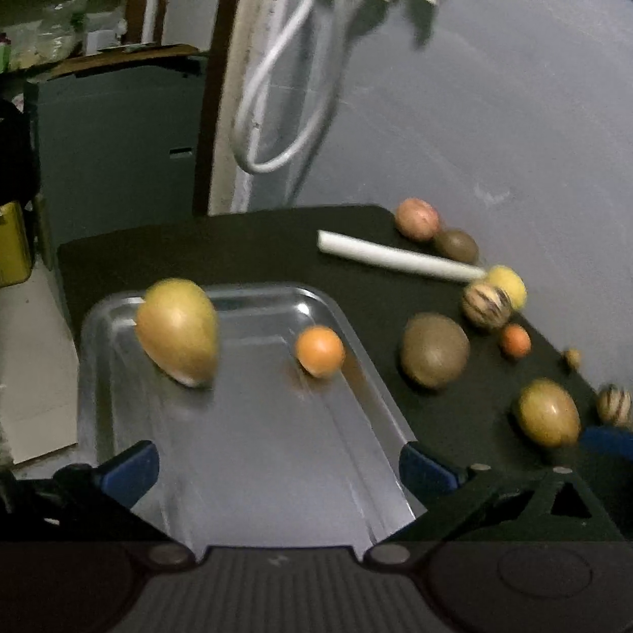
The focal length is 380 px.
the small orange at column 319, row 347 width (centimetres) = 3.2
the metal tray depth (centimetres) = 22.7
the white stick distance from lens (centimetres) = 38.5
